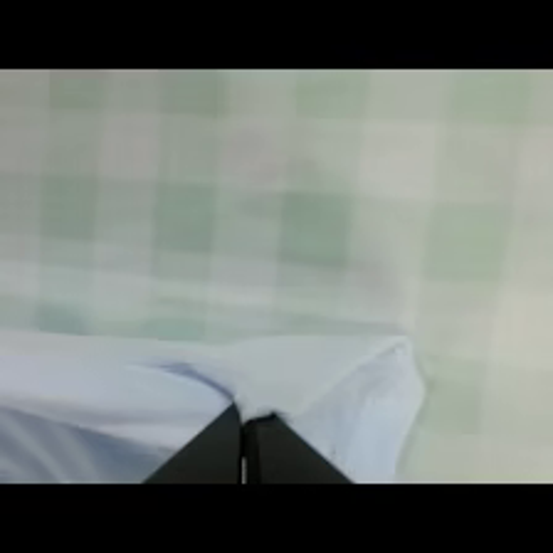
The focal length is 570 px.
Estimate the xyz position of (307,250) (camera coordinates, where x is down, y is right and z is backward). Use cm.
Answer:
(-3.3, 4.0, -33.4)

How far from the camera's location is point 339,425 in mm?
332

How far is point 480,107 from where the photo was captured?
0.298m

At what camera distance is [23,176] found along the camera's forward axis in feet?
1.249

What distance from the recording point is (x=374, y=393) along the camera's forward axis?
32.7 centimetres

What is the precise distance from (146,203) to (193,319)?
0.079 meters

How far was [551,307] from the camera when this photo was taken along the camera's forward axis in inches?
11.78

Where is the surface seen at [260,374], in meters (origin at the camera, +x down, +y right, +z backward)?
(0.041, 0.012, -0.346)

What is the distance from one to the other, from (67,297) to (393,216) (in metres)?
0.216

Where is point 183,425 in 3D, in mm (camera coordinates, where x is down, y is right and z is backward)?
(75, -35, -356)

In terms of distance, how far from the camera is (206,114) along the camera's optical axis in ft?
1.117

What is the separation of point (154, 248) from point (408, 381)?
0.572 feet

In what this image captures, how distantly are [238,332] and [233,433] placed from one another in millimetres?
188

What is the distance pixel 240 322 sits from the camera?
348mm

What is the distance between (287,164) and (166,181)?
3.02 inches

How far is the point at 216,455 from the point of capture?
0.146m

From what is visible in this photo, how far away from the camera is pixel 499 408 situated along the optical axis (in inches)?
12.26
